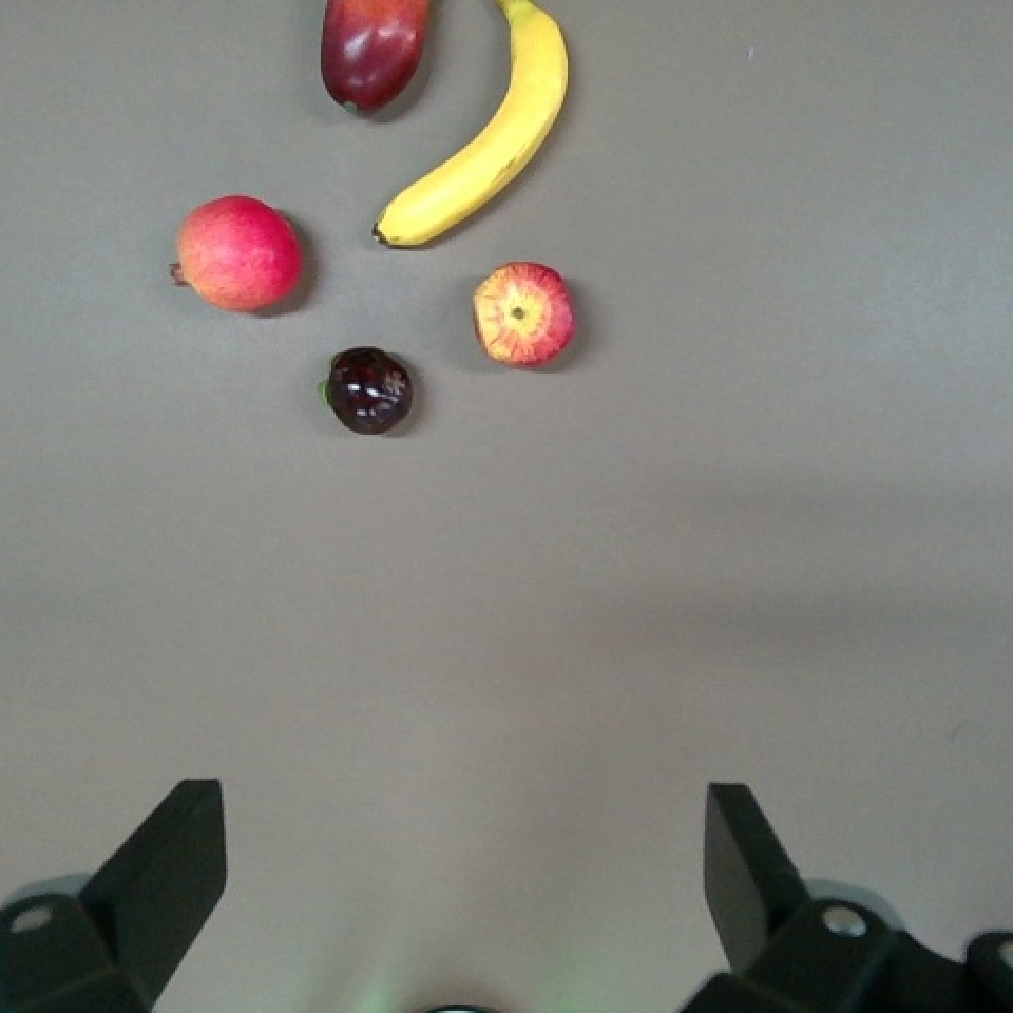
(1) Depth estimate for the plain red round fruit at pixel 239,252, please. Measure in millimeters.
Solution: Approximately 531 mm.
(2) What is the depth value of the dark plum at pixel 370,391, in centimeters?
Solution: The camera is 56 cm from the dark plum at pixel 370,391.
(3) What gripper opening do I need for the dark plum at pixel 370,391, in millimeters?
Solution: That'd be about 62 mm.
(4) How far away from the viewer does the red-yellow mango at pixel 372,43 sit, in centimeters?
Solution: Roughly 52 cm.
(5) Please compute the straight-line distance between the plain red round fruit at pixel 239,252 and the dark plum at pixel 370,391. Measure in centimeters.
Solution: I get 12 cm.
